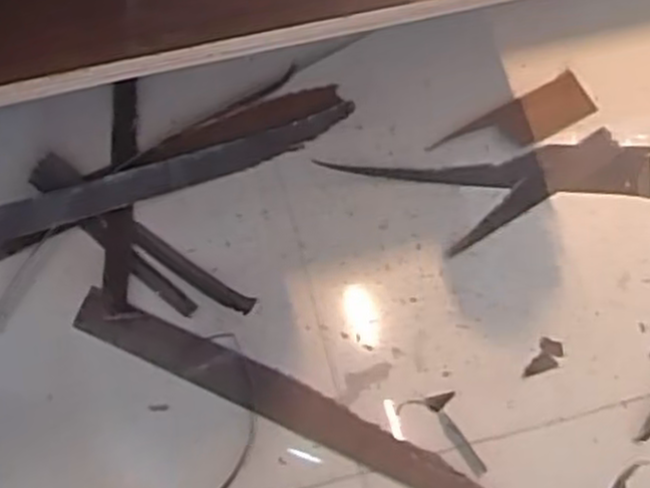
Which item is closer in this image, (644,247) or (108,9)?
(108,9)

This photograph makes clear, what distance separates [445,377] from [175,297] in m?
0.24

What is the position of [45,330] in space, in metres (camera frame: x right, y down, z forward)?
(-0.243, 0.075, 0.675)

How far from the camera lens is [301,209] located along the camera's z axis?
28.47 inches

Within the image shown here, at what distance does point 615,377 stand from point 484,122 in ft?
0.85

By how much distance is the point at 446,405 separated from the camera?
67.3 centimetres

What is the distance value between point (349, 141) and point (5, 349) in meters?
0.36

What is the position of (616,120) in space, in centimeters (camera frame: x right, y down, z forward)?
(27.5, -11.6, 77.0)

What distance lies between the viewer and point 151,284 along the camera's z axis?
686 mm

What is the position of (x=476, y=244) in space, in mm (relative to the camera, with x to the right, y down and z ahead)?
(137, 1, 727)

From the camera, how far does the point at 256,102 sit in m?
0.74

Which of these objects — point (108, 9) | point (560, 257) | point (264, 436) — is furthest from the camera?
point (560, 257)

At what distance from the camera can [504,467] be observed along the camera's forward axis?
2.168 feet

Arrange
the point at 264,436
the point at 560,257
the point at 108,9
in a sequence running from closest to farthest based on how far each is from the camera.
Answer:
1. the point at 108,9
2. the point at 264,436
3. the point at 560,257

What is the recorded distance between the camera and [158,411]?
25.89 inches

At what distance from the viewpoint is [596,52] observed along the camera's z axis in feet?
2.60

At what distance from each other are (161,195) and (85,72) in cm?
32.5

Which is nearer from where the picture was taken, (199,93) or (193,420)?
(193,420)

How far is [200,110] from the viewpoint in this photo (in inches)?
29.06

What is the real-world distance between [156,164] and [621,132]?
1.431 feet

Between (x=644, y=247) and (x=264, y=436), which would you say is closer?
(x=264, y=436)

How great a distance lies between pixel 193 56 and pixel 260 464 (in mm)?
372

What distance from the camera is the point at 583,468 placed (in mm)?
672
